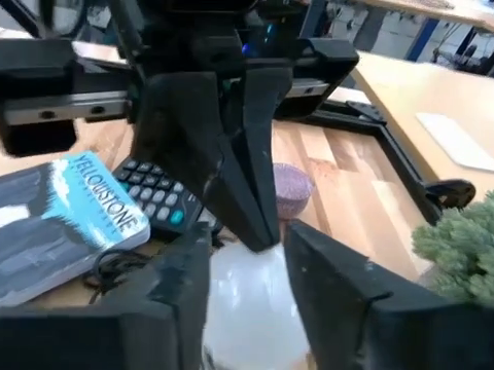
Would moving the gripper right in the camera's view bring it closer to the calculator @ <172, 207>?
No.
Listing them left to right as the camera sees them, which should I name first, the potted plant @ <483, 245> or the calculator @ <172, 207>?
The calculator.
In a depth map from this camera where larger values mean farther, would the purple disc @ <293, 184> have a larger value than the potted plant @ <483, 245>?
Yes.
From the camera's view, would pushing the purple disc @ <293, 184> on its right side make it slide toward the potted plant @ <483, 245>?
No.
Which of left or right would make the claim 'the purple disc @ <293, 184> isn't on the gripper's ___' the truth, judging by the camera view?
Left.
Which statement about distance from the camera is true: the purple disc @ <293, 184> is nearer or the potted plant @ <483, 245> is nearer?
The potted plant is nearer.
